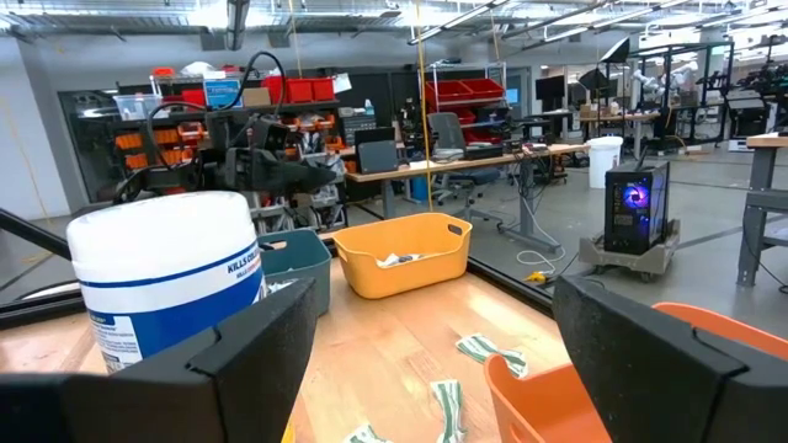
Should the end effector go left or right so it's aligned with the green-striped packet at (474, 345)?
=> right
Report the green-striped packet at (474, 345)'s offset above or below the gripper's aim line in the gripper's own frame.
=> down: 22.5 centimeters
How far past the fingertips, in the pointing direction, is the green-striped packet at (474, 345)?
=> 26.9 centimeters
